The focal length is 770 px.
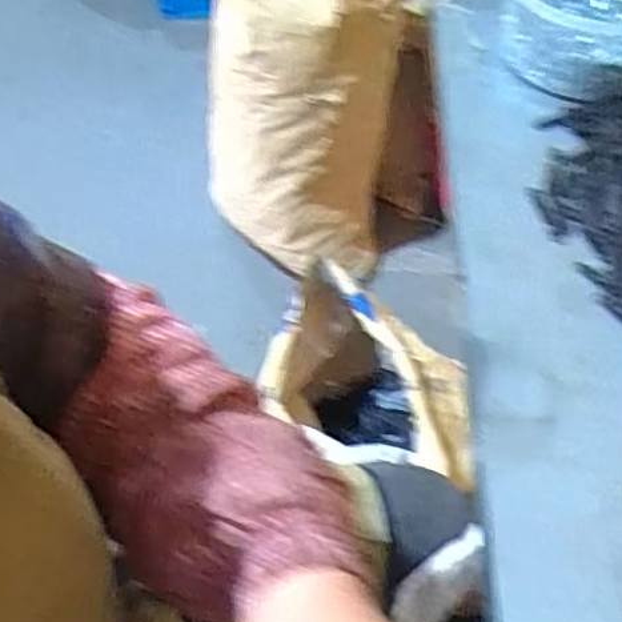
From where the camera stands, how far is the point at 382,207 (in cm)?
169.9

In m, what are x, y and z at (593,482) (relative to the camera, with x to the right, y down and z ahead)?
(0.144, 0.087, 0.382)

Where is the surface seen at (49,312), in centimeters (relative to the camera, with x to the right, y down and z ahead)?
(-11.5, 0.1, 35.2)

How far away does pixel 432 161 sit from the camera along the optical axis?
1.68 metres

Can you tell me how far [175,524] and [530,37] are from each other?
455 millimetres

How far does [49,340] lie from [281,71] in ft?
3.35

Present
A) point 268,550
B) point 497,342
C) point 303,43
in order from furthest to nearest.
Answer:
1. point 303,43
2. point 497,342
3. point 268,550

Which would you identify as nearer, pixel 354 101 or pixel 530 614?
pixel 530 614

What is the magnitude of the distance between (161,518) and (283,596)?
0.255ft

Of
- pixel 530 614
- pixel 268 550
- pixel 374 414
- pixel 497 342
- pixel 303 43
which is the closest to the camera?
pixel 268 550

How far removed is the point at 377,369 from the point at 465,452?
26.0cm

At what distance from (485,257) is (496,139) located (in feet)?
0.45

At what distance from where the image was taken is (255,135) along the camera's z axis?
1397 millimetres

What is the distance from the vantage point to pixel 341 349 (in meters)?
1.36

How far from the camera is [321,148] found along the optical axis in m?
1.41

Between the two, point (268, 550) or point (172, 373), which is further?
point (172, 373)

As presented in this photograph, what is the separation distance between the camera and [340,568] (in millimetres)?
309

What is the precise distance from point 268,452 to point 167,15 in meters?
2.13

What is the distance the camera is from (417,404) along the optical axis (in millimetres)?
1166

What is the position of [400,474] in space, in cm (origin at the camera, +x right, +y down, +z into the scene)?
(8.5, 15.6, 72.9)

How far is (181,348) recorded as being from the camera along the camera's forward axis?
0.41 metres

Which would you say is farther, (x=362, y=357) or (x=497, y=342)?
(x=362, y=357)

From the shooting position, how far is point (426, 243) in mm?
1643
